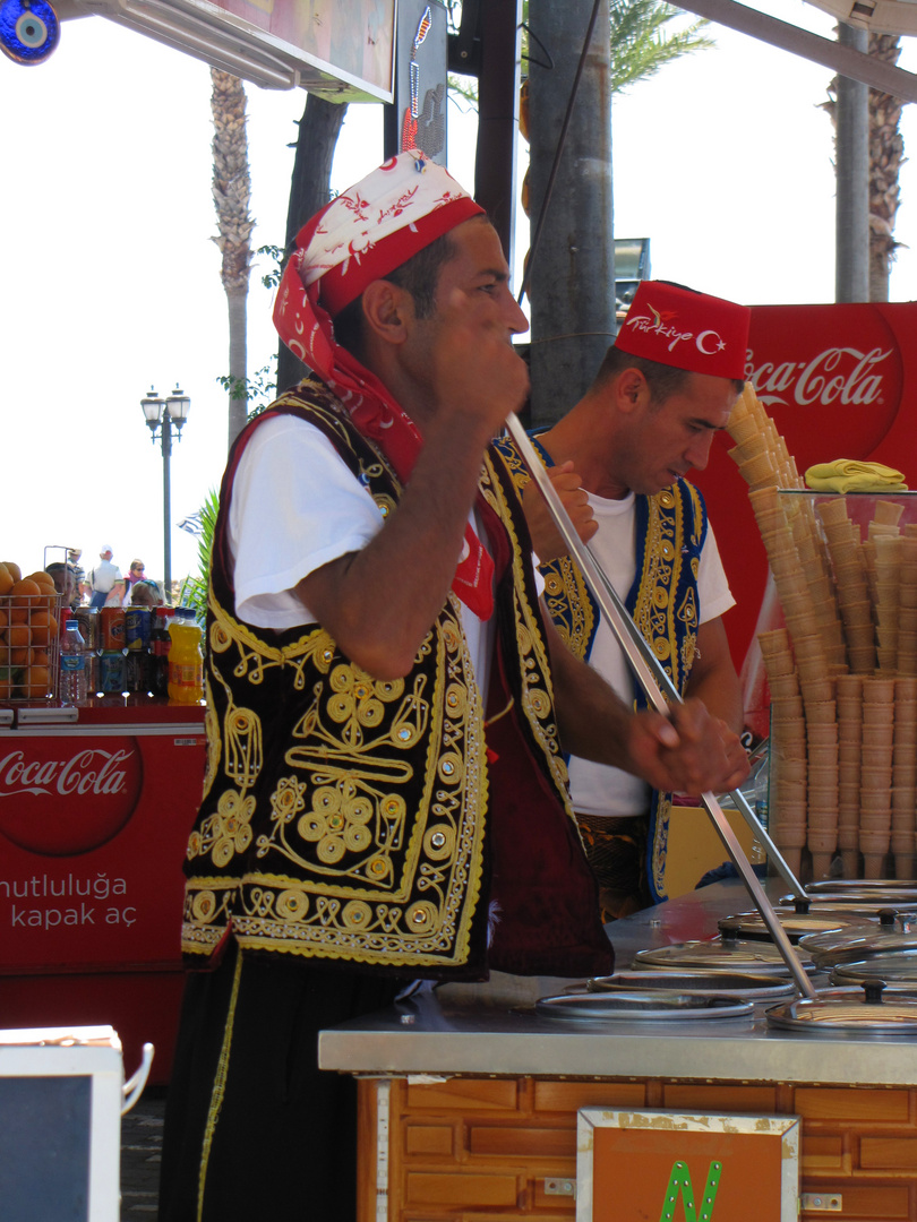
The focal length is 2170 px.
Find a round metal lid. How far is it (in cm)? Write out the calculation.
Location: (641, 1006)
Edges: (536, 1006), (753, 1006)
Size in pixels = 753 - 536 = 217 px
Physical size ≈ 22.8 cm
Depth = focal length · physical size / size in pixels = 2170 · 22.8 / 217 = 228.0 cm
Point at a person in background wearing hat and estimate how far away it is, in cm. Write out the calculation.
Location: (644, 550)
Edges: (615, 917), (659, 281)
Size in pixels = √((659 - 615)² + (917 - 281)²) = 638 px
Physical size ≈ 100.5 cm
Depth = focal length · physical size / size in pixels = 2170 · 100.5 / 638 = 341.8 cm
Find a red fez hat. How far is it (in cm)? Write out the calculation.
Location: (686, 330)
Edges: (627, 313), (747, 346)
Size in pixels = √((747 - 627)² + (346 - 313)²) = 124 px
Physical size ≈ 19.4 cm
Depth = focal length · physical size / size in pixels = 2170 · 19.4 / 124 = 339.5 cm
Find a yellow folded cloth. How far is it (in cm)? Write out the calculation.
Location: (854, 476)
Edges: (806, 474), (903, 479)
Size in pixels = √((903 - 806)² + (479 - 474)²) = 97 px
Physical size ≈ 16.4 cm
Depth = focal length · physical size / size in pixels = 2170 · 16.4 / 97 = 366.9 cm
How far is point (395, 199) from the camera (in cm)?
253.5
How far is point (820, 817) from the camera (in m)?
3.384
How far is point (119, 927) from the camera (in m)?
4.783
